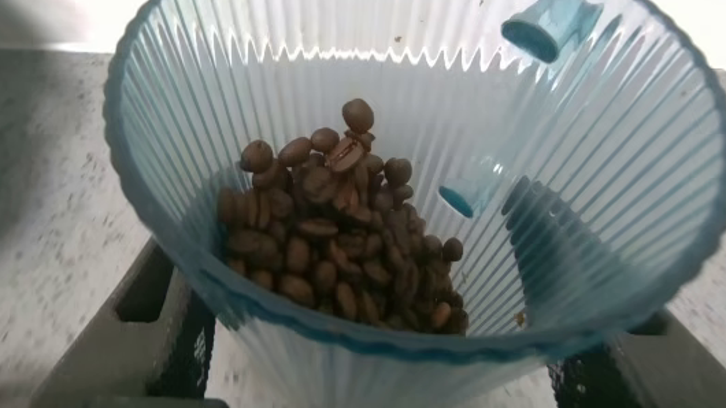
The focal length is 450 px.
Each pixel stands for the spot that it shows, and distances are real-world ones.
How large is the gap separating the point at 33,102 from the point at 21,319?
131mm

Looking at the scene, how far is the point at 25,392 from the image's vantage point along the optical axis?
17.2cm

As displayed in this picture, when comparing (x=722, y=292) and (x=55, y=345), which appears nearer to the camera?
(x=55, y=345)

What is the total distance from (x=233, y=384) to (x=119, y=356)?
131 millimetres

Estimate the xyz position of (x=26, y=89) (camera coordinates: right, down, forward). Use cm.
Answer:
(-19.8, -6.7, 24.8)

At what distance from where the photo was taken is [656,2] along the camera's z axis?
29.9 centimetres

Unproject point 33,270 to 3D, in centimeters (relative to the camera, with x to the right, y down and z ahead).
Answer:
(-15.4, 3.1, 19.7)

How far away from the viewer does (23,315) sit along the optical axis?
18.6 centimetres

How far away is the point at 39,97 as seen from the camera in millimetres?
246

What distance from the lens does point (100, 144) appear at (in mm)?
237

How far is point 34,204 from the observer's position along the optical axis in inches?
8.40

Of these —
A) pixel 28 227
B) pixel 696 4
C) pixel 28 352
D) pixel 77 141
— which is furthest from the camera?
pixel 696 4

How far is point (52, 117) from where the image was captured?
0.241 meters

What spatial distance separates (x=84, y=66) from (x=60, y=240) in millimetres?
120

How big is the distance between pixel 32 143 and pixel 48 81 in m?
0.046

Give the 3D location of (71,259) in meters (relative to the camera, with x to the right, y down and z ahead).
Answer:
(-0.139, 0.027, 0.203)

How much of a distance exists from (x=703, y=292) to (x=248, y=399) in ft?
0.806

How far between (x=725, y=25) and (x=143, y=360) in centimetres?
41.2

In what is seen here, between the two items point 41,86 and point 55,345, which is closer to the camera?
point 55,345

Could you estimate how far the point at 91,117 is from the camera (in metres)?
0.245

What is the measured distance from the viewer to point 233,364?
7.51 inches

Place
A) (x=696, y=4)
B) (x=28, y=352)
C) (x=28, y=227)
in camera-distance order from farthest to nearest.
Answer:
(x=696, y=4) → (x=28, y=227) → (x=28, y=352)
